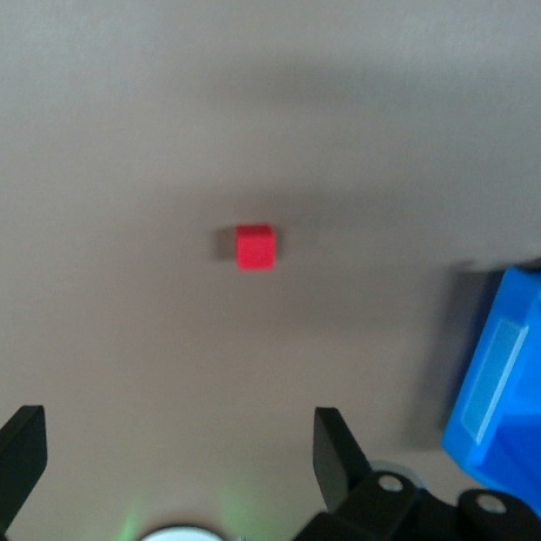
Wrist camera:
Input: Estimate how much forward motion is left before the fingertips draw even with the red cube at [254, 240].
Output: 27.2 cm
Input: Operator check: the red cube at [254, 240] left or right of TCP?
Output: right
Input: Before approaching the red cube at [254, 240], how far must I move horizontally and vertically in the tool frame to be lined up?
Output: right 5.2 cm; up 6.1 cm
